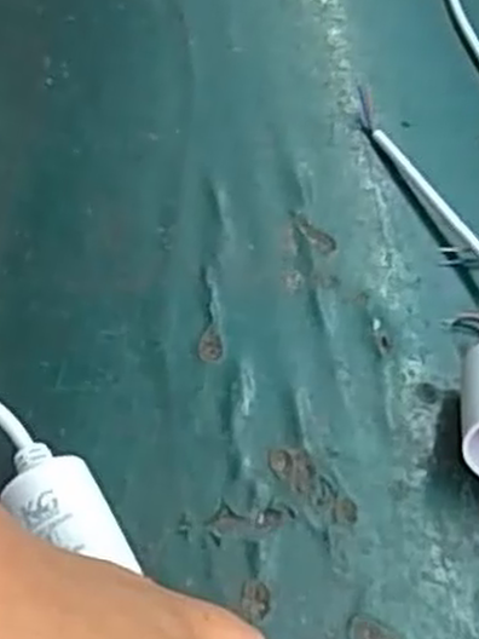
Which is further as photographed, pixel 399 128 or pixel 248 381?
pixel 399 128

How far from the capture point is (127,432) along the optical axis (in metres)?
0.318

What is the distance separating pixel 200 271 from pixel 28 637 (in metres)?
0.178

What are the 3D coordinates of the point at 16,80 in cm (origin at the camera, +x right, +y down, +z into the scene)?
(-10.2, -11.0, 41.1)

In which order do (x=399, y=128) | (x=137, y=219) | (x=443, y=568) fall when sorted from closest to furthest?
(x=443, y=568) → (x=137, y=219) → (x=399, y=128)

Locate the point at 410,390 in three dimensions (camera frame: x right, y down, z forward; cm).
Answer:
(6.2, 2.5, 33.7)

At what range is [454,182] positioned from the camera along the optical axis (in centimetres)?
40.2

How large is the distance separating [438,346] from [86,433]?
134 mm

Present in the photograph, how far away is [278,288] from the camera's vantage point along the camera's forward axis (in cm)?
35.7

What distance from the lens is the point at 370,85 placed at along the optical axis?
425mm

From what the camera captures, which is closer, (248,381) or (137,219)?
(248,381)

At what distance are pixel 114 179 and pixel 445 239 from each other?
13.9 cm

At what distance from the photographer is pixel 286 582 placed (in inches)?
11.54

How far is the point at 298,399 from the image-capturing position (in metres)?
0.331

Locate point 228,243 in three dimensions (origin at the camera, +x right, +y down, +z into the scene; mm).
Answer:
(-5, -31, 367)

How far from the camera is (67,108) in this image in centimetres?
40.8

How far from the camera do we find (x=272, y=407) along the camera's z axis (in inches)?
12.90

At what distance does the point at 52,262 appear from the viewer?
35.4cm

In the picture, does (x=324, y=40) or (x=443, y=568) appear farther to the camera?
(x=324, y=40)

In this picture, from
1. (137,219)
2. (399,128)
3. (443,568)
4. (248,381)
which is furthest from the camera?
(399,128)

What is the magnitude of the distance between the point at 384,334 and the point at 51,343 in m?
0.124

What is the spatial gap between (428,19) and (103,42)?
0.550 ft

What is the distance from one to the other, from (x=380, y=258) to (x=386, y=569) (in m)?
0.126
